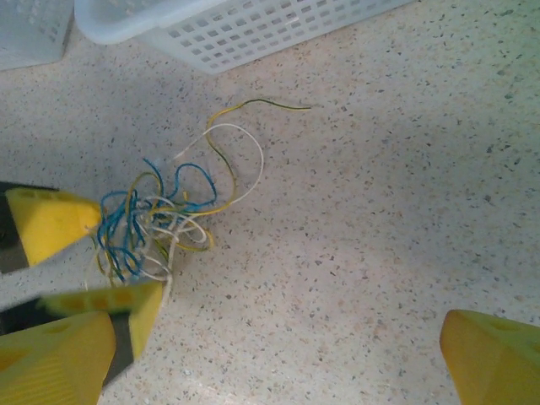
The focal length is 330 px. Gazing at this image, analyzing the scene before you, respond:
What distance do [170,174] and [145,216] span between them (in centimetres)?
4.2

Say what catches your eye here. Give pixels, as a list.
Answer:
- cables (159, 221)

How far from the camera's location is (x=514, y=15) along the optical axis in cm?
21.5

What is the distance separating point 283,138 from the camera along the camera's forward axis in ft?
0.834

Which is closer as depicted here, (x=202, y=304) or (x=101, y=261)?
(x=202, y=304)

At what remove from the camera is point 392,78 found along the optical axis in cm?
23.4

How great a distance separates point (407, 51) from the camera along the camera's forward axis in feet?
0.770

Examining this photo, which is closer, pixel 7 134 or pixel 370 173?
pixel 370 173

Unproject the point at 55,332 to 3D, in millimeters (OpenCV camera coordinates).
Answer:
(-52, 31, 79)

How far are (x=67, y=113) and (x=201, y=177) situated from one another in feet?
0.645

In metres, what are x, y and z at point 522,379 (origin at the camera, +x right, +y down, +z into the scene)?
(0.050, 0.034, 0.065)

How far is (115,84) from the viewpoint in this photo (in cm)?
33.7

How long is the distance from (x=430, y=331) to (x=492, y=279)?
0.046m

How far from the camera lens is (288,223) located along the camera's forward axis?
0.237 meters

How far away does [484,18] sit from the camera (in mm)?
221

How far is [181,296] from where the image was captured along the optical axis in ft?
0.833

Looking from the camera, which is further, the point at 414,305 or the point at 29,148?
the point at 29,148

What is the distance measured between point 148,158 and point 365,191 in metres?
0.194
